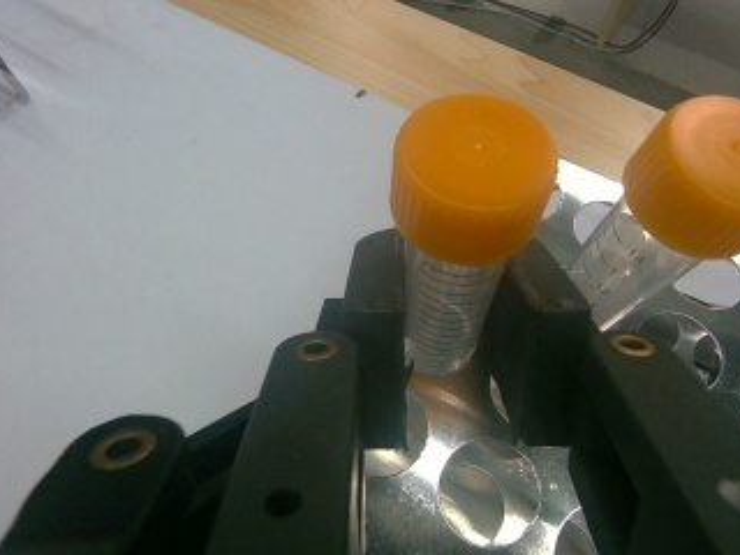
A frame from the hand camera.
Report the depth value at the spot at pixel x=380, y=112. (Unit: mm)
245 mm
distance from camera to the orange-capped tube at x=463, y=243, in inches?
2.3 in
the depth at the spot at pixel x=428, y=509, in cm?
9.1 cm
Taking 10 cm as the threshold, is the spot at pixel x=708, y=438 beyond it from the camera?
No
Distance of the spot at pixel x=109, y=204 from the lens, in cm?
22.2 cm
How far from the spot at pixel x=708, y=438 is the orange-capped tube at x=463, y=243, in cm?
3.4 cm
